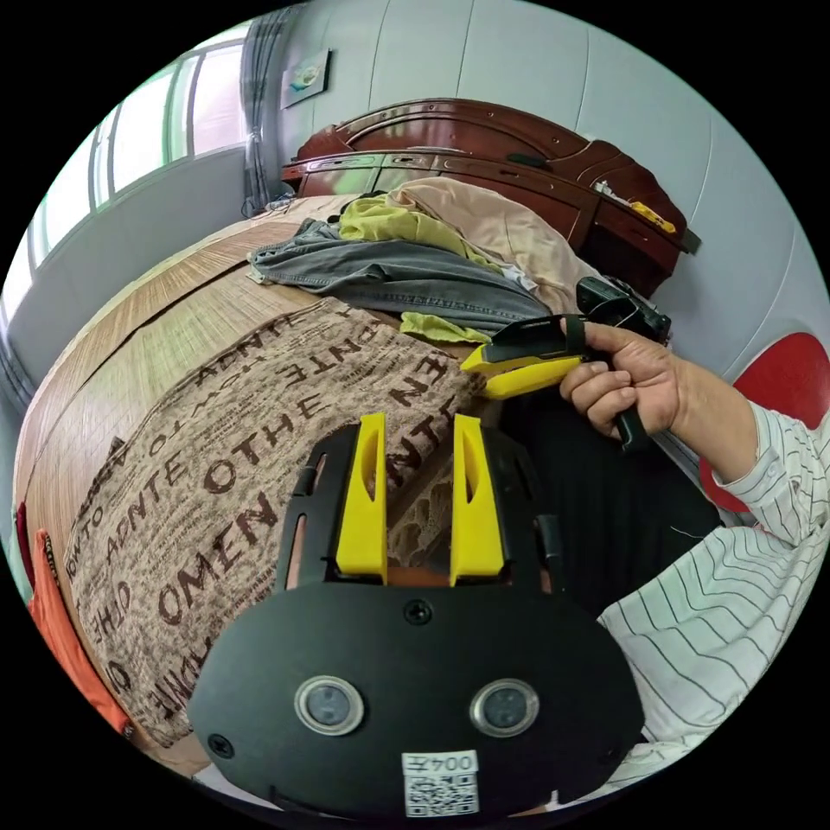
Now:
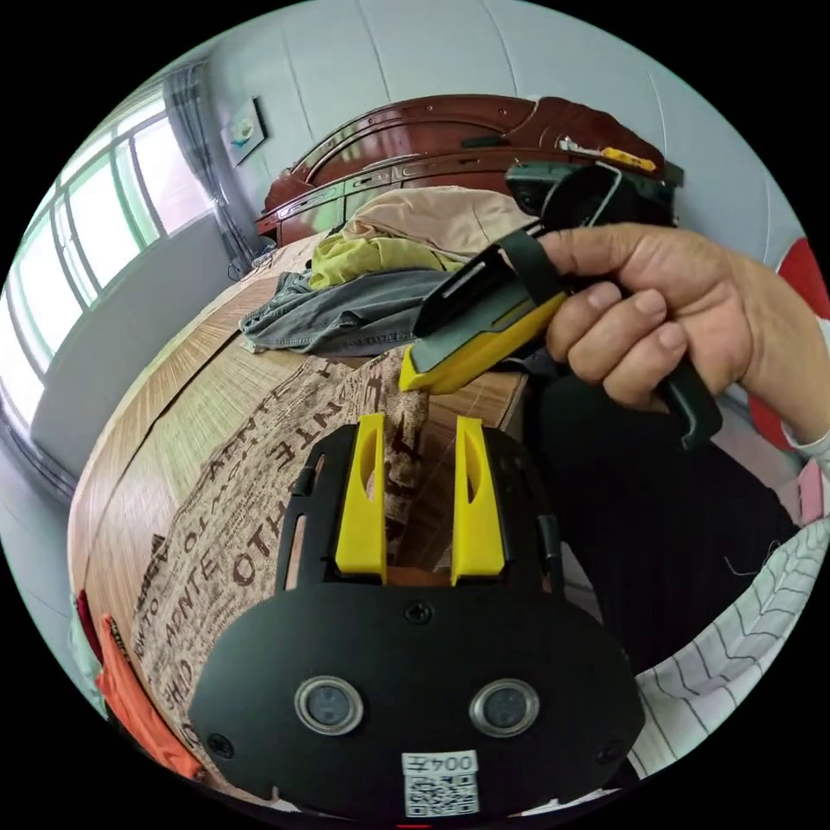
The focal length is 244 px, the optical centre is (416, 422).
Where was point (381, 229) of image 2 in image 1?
[421, 206]
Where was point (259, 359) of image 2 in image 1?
[265, 290]
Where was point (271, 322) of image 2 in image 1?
[290, 258]
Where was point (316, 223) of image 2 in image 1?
[339, 185]
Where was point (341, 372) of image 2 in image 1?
[361, 315]
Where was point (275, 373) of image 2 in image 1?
[280, 305]
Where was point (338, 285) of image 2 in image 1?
[370, 241]
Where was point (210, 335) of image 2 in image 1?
[212, 261]
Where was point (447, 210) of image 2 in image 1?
[482, 210]
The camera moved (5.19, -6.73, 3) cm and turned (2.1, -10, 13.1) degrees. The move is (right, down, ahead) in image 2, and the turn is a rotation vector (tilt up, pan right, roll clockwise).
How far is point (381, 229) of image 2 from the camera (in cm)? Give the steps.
Same point in image 1: (421, 206)
Lens distortion: too large to triangulate
Estimated depth ~ 42.0 cm
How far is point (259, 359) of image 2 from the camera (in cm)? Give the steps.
Same point in image 1: (265, 290)
Lens distortion: too large to triangulate
Estimated depth ~ 55.3 cm
